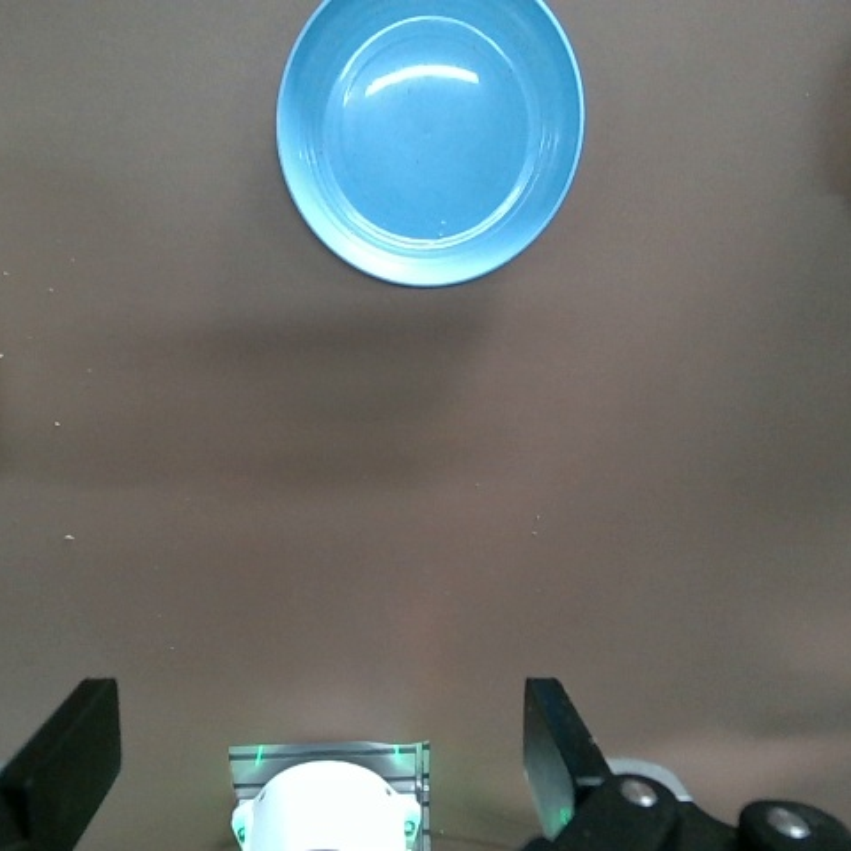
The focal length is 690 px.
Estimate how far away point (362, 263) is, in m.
0.472
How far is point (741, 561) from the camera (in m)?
0.596
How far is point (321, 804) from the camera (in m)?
0.623
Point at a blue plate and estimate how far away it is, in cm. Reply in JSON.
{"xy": [435, 114], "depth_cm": 45.3}
